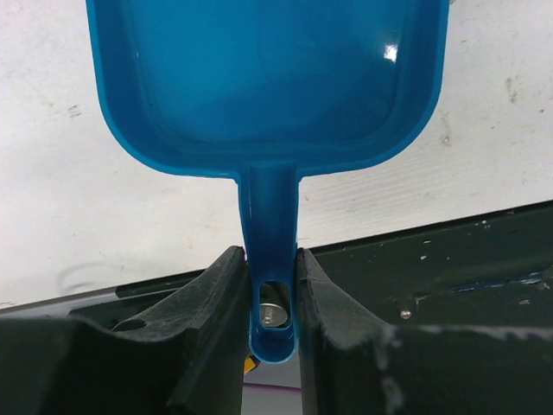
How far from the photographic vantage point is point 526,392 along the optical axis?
1.14 inches

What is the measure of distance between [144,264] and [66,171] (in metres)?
0.089

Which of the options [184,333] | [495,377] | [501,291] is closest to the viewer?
[495,377]

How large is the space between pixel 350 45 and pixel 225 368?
11.3 cm

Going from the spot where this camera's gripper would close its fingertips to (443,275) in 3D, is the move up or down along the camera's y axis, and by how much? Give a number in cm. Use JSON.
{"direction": "down", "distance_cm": 3.0}

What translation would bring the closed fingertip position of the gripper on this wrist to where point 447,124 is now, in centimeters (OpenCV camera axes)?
(9.3, -6.3, 4.9)

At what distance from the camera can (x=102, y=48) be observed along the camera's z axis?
0.126 meters

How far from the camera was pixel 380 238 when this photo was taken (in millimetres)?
252

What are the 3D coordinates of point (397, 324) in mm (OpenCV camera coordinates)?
(98, 95, 299)

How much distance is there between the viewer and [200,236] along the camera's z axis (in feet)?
0.875

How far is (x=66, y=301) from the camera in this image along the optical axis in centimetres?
33.2

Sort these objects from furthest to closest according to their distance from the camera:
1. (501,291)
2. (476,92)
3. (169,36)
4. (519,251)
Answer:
(501,291), (519,251), (476,92), (169,36)

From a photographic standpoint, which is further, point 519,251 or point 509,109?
point 519,251

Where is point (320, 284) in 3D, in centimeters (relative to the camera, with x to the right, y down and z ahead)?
(1.2, 2.1, 10.1)

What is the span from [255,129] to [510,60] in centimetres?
13.0

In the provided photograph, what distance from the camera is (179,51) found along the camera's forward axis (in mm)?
136

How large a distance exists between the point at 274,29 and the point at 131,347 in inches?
4.70

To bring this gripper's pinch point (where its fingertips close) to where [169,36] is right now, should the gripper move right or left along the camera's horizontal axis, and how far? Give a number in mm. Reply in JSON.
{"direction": "left", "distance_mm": 36}

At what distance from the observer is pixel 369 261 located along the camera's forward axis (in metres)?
0.264

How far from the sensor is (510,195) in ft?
0.724

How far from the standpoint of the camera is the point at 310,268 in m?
0.115

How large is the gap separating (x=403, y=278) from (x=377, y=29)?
19.0 cm

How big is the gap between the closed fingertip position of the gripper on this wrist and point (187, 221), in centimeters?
12.5

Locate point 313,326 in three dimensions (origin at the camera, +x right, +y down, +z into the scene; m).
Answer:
(0.007, 0.024, 0.075)

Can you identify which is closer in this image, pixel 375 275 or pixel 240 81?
pixel 240 81

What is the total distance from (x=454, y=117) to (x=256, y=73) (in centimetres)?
11.7

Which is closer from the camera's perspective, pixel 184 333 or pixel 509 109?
pixel 184 333
